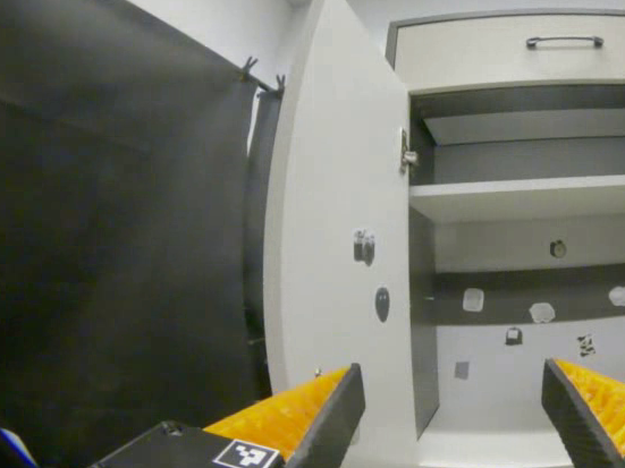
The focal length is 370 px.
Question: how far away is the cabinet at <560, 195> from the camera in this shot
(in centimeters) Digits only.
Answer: 38.9

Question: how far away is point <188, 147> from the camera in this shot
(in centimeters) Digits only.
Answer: 92.5

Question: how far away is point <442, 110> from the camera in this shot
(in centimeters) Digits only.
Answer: 49.1

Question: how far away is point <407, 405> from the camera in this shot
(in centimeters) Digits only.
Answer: 37.2

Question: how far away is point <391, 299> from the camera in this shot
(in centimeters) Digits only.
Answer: 36.1

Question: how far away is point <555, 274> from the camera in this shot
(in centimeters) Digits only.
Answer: 53.1

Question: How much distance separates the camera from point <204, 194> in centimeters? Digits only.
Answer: 97.5

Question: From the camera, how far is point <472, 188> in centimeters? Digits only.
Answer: 41.3

